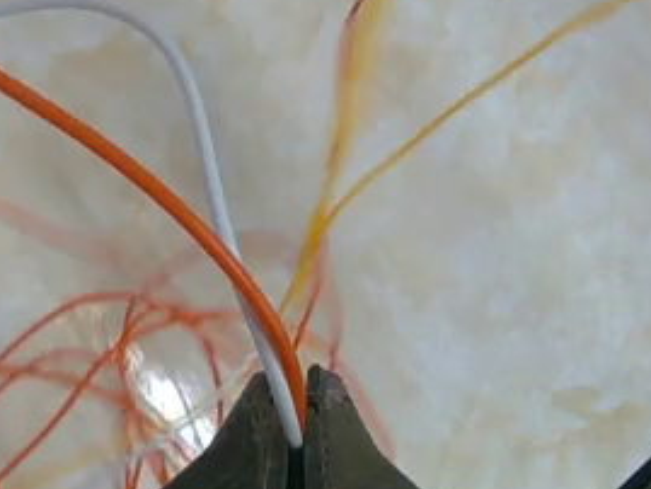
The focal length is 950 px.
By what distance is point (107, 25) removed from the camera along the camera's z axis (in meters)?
0.346

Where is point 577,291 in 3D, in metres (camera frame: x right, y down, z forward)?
(0.113, 0.021, 0.430)

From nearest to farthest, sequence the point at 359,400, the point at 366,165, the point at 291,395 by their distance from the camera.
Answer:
the point at 291,395 → the point at 359,400 → the point at 366,165

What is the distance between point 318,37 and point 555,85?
12.8 cm

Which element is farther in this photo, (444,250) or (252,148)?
(444,250)

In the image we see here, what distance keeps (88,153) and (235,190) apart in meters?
0.057

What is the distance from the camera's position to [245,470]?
0.100 metres

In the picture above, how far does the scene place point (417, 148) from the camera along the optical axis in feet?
1.322

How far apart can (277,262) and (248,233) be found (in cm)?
1.6

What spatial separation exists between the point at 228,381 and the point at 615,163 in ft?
0.759

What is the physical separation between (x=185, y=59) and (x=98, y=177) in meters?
0.060

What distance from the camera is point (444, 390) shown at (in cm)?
38.3

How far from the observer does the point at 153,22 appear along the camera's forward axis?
35.5 cm

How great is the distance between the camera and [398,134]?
399 millimetres

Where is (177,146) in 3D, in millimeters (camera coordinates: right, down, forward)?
(-55, -36, 348)

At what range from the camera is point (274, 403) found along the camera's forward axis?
0.128 metres

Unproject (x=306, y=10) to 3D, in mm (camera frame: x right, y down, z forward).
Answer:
(-8, -96, 391)

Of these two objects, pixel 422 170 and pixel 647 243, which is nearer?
pixel 422 170

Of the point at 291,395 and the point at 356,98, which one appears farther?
the point at 356,98

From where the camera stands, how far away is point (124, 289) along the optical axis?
326 mm

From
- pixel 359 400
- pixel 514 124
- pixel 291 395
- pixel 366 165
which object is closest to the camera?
pixel 291 395

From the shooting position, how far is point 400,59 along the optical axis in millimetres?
409

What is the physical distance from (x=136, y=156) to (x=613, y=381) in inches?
9.32
